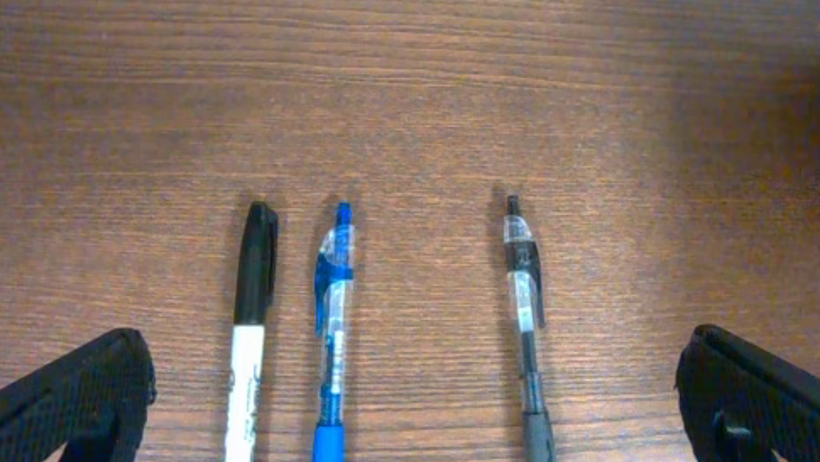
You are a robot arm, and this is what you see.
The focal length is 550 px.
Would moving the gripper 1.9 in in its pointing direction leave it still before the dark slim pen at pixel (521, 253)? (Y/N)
Y
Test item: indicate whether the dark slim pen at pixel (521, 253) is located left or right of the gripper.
Easy: right.
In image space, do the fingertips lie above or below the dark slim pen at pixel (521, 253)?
In the frame, the fingertips are below the dark slim pen at pixel (521, 253).
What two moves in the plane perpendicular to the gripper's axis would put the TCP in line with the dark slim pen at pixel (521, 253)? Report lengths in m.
The gripper should go 0.042 m to the right and 0.063 m down.
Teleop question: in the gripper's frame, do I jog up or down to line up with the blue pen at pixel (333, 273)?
To aim directly at the blue pen at pixel (333, 273), the end effector must shift, in its own frame, down.
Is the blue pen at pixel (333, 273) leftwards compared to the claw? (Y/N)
Y
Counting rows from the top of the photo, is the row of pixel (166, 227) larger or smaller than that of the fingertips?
The row number is smaller for pixel (166, 227).
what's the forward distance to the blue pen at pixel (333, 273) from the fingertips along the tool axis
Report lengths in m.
0.112 m ahead.
